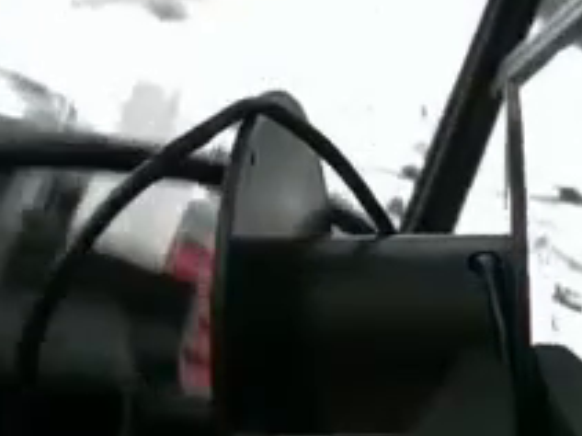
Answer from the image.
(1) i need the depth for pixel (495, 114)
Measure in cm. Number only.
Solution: 69
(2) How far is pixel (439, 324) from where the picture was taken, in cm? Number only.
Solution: 12
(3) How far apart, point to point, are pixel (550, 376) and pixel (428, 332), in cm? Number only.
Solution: 3
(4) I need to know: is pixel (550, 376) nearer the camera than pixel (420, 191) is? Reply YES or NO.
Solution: YES
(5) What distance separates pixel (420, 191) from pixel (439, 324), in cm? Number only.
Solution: 58
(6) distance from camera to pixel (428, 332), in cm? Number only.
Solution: 12
